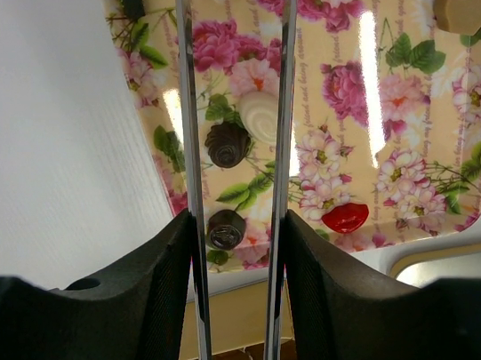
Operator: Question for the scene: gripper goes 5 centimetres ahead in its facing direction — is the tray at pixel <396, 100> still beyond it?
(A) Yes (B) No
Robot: A
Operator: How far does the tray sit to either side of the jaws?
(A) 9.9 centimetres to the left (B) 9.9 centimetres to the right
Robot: B
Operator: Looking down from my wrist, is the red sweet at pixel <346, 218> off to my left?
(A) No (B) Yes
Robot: A
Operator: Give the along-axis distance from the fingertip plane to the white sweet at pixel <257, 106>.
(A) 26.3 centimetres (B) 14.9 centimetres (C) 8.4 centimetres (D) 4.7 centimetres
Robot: C
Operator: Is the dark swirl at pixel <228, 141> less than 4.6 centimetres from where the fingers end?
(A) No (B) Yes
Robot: A
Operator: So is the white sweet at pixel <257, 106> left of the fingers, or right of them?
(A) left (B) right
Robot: B
